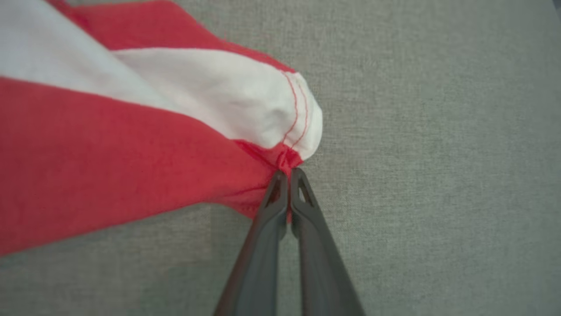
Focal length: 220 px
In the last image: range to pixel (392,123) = 12cm
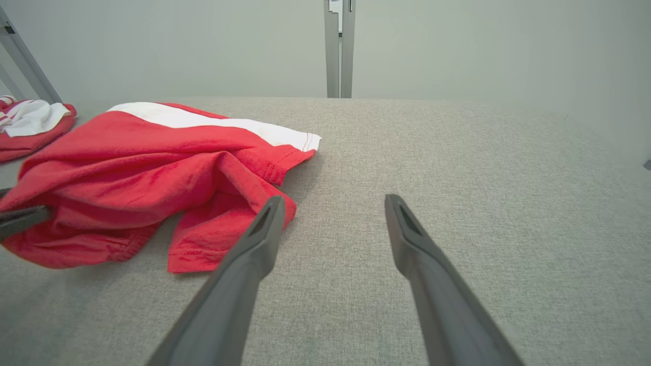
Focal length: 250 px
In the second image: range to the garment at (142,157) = 19cm
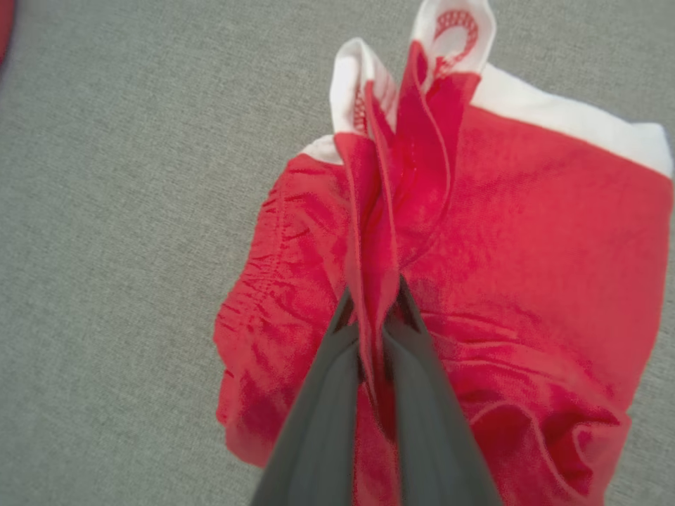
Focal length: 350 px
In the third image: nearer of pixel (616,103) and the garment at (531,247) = the garment at (531,247)
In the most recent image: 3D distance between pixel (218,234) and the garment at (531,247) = 15cm
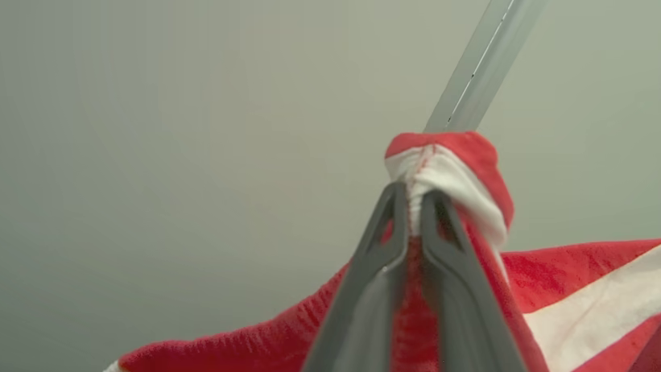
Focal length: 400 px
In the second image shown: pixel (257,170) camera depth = 22cm
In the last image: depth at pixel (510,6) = 46cm
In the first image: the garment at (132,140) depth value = 9cm
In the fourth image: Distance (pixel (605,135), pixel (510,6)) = 28cm
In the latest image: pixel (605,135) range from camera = 56cm
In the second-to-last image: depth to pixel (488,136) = 16cm
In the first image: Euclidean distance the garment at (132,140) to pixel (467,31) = 22cm
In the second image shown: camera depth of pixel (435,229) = 23cm
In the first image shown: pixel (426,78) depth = 13cm
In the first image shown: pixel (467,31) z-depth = 15cm
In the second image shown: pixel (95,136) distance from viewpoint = 19cm
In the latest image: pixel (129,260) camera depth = 50cm
